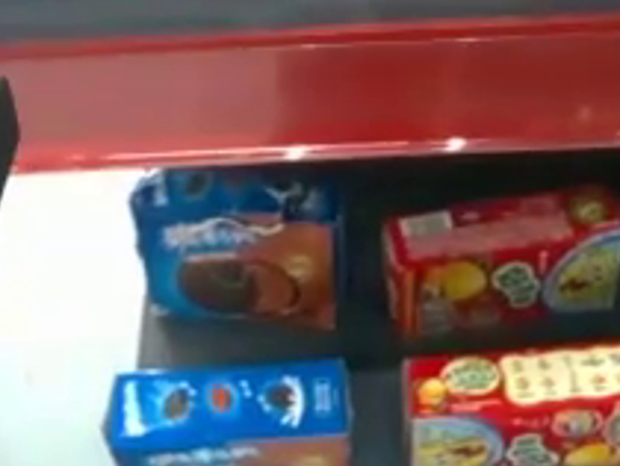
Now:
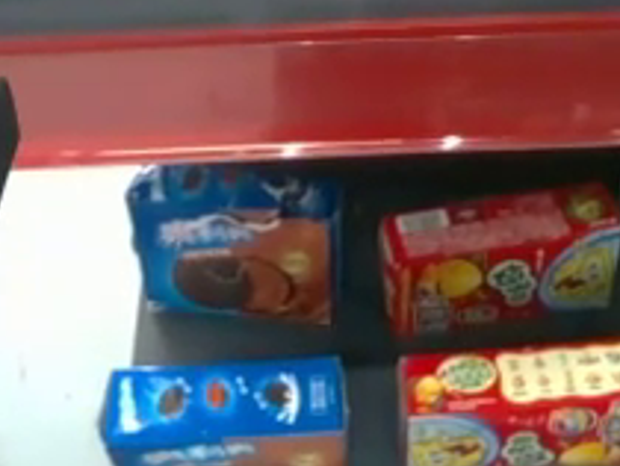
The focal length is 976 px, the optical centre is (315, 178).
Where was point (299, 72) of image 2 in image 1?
[302, 75]
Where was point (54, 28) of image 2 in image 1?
[57, 32]
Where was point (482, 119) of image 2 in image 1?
[486, 121]
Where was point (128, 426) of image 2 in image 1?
[133, 429]
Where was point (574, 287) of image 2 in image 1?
[578, 289]
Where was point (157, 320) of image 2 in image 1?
[162, 323]
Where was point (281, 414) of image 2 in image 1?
[286, 417]
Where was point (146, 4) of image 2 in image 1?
[149, 8]
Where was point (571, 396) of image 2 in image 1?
[575, 398]
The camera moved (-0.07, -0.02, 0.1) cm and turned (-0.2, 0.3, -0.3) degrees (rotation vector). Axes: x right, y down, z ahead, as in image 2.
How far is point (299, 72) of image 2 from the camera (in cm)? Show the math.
In image 1: (302, 75)
Lens distortion: small
Corrected for the turn = (302, 75) rotated by (0.2, -0.3, 0.3) degrees = (297, 71)
Disparity in x = 297 - 299 = -2 px, too small to triangulate
Depth ≈ 25.9 cm
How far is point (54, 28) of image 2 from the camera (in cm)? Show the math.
In image 1: (57, 32)
Lens distortion: small
Corrected for the turn = (57, 32) rotated by (0.2, -0.3, 0.3) degrees = (52, 27)
Disparity in x = 52 - 54 = -2 px, too small to triangulate
Depth ≈ 25.5 cm
